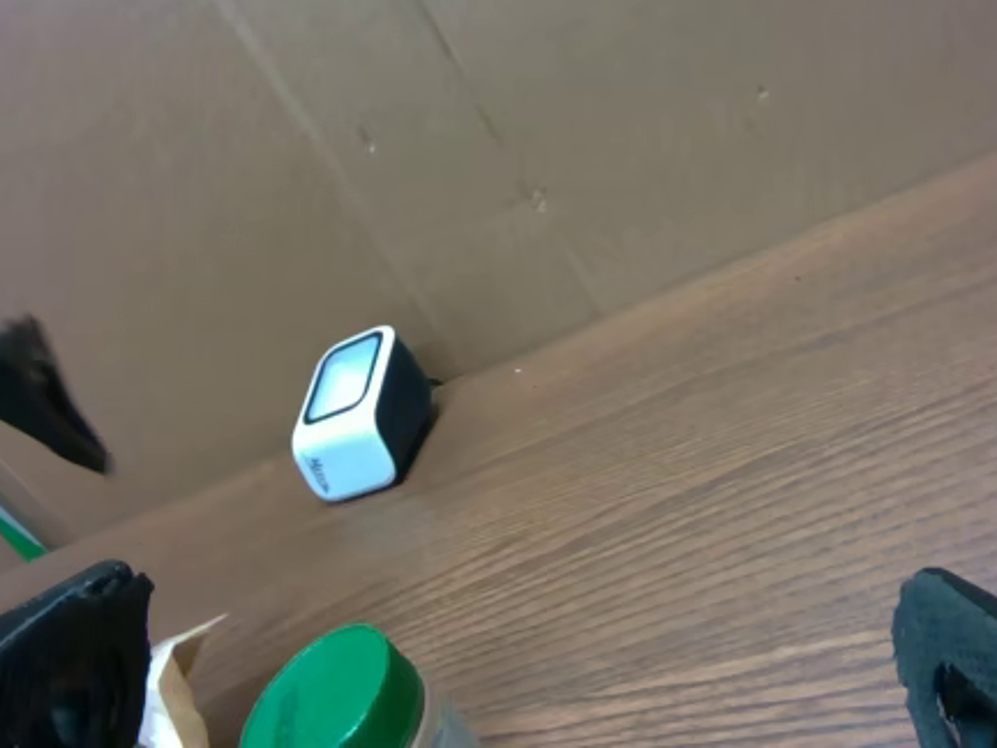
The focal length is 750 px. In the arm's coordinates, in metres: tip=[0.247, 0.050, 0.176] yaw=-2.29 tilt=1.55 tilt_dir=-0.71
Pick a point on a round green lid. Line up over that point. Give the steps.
Round green lid: at (345, 698)
Where the gripper would land: below the picture
Error right in the picture ≈ -0.143 m
Error up in the picture ≈ 0.115 m
Picture right, in the arm's axes = (cos(yaw), sin(yaw)) = (cos(-2.29), sin(-2.29)) = (-0.659, -0.752)
Picture up, in the arm's axes = (-sin(yaw), cos(yaw)) = (0.752, -0.659)
Move = error right × picture right + error up × picture up = -0.143 × (-0.659, -0.752) + 0.115 × (0.752, -0.659) = (0.181, 0.032) m
Target = tip + move = (0.247, 0.050) + (0.181, 0.032) = (0.428, 0.082) m
Distance to move = √(0.181² + 0.032²) = 0.184 m
Lined up to begin with (within 0.02 m)? 0.184 ≥ 0.02, so no
